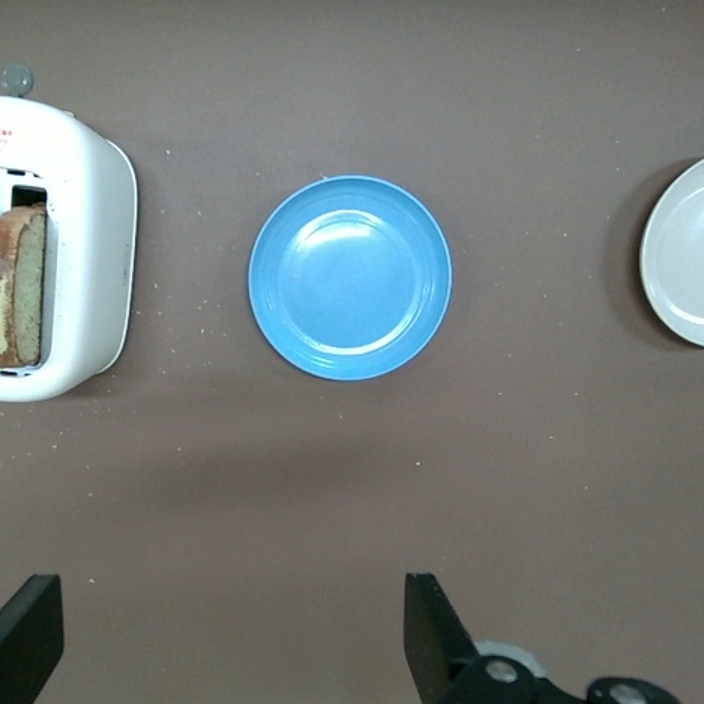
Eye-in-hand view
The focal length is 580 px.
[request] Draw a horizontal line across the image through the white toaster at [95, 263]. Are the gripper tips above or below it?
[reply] In the image, the gripper tips are below the white toaster at [95, 263].
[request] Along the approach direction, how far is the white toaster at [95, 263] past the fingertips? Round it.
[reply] Roughly 29 cm.
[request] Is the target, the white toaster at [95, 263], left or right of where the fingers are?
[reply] Looks like left.
